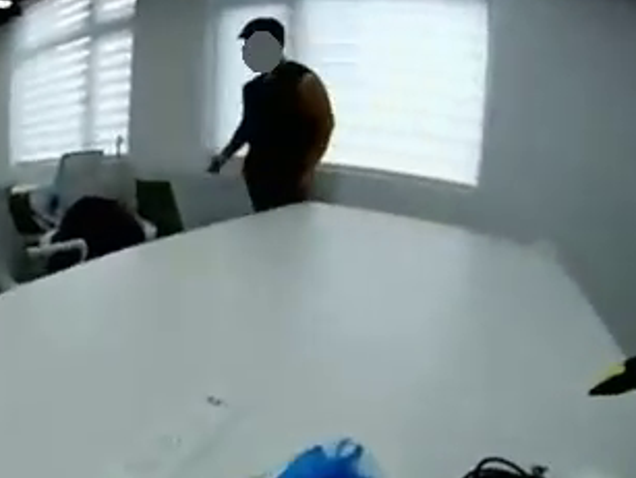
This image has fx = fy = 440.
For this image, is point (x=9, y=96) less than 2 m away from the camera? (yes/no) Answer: no
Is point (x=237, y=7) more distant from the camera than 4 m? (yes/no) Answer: no
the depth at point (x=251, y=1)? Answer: 2.64 m
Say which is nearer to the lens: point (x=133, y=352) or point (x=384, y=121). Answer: point (x=133, y=352)
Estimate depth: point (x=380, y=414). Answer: 0.46 m
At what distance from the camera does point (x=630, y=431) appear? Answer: 0.44 m
